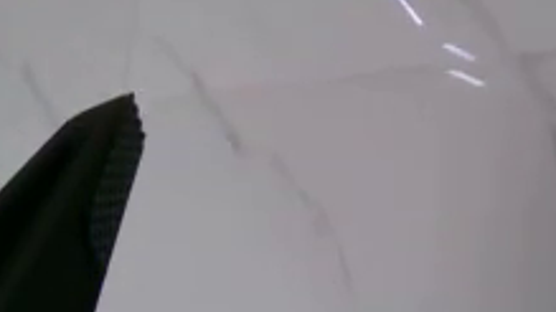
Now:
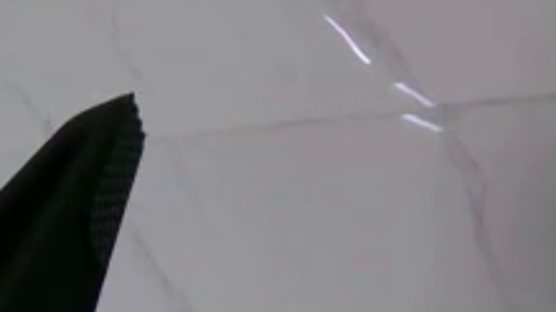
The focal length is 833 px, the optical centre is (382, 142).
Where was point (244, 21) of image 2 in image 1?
out of view
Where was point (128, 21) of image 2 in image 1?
out of view
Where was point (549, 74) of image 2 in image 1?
out of view
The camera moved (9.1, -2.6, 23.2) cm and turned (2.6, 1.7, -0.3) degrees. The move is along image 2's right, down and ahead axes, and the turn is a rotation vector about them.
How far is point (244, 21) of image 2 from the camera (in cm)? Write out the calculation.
In image 1: out of view, so can't triangulate
Estimated depth ≈ 96.5 cm
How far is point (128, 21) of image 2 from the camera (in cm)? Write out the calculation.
In image 1: out of view, so can't triangulate
Estimated depth ≈ 104.0 cm
